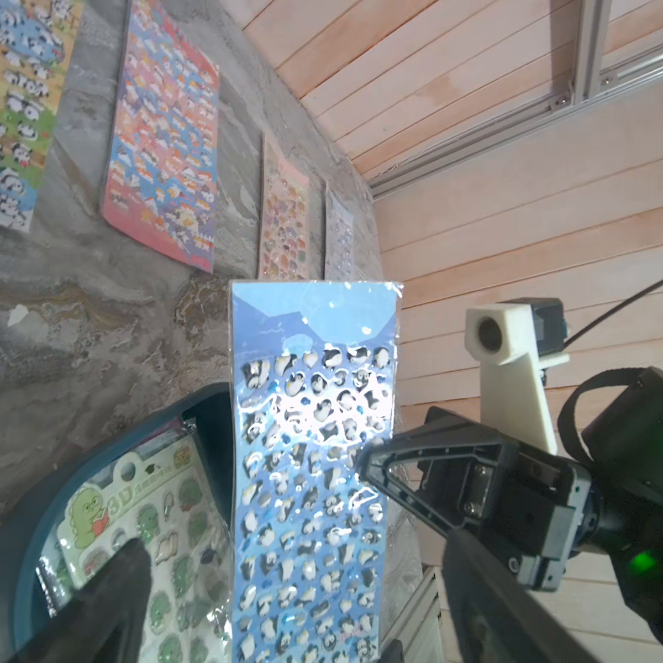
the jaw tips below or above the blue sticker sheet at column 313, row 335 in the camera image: below
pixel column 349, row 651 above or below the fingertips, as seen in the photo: below
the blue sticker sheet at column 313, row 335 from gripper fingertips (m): 0.094
